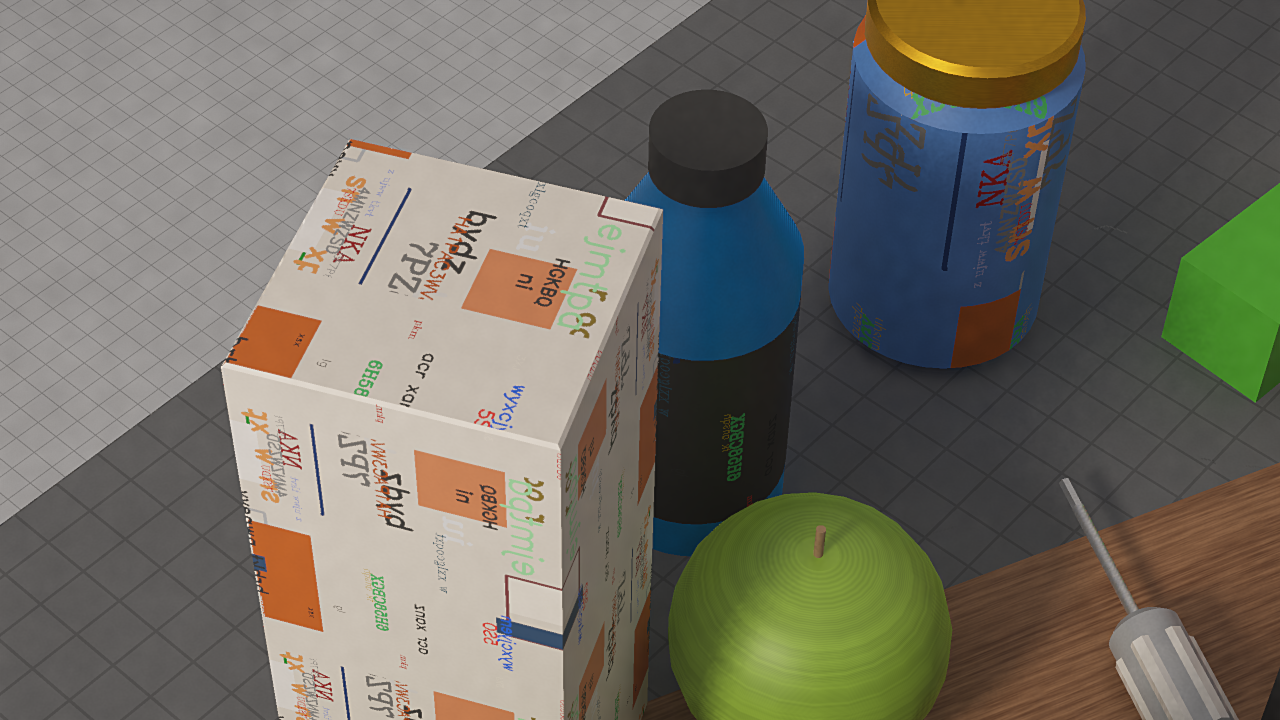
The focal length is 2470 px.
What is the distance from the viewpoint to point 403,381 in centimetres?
49.8

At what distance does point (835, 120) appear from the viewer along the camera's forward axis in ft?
2.736

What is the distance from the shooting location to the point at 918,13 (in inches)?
26.87

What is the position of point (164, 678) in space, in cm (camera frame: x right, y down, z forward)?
(-13.0, 8.7, 67.9)

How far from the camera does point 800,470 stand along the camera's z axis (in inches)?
28.81

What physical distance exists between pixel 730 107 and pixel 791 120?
0.208m

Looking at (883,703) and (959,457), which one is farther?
(959,457)

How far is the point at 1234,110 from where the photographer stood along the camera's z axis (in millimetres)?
840

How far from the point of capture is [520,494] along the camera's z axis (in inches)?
19.76

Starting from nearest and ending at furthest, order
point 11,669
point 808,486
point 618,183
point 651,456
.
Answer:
point 651,456, point 11,669, point 808,486, point 618,183

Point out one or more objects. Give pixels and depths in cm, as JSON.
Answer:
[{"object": "jar", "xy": [953, 173], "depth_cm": 69.1}, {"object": "bottle", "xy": [719, 315], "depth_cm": 63.6}]

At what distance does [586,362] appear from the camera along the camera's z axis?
50.2cm

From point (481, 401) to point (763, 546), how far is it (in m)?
0.152

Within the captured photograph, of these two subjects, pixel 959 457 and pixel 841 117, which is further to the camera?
pixel 841 117

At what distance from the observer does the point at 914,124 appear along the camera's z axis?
684 millimetres

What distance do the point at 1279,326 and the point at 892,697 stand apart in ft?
0.622

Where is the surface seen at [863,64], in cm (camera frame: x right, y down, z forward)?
(6.3, -8.3, 69.6)

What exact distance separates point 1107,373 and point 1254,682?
0.117 meters
